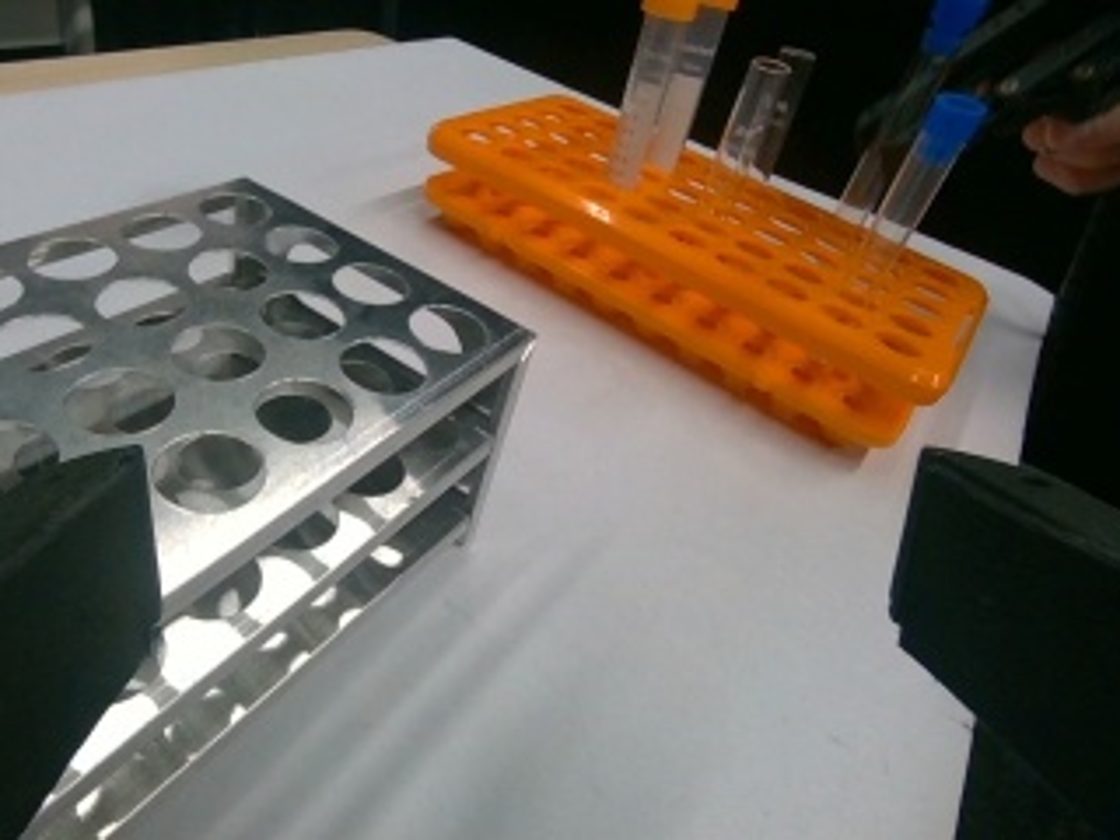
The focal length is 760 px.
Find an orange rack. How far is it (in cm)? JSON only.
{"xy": [715, 264], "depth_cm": 30.0}
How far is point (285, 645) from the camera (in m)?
0.172
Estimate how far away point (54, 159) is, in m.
0.355
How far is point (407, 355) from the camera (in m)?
0.167
